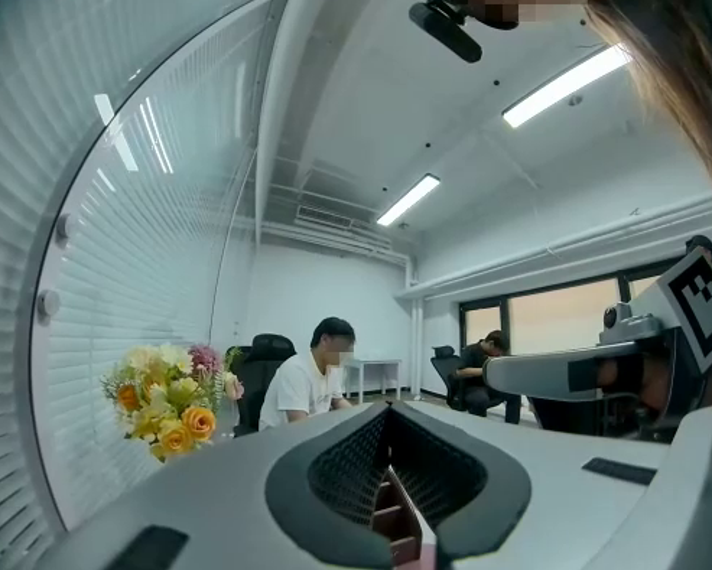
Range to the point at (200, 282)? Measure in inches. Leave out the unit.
35.4
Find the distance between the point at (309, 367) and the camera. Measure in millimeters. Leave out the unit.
1098
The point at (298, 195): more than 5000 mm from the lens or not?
no
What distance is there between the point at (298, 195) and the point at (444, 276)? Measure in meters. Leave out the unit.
2.676
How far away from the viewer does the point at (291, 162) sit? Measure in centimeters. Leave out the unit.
273.0
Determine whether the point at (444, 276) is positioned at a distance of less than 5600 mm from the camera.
yes
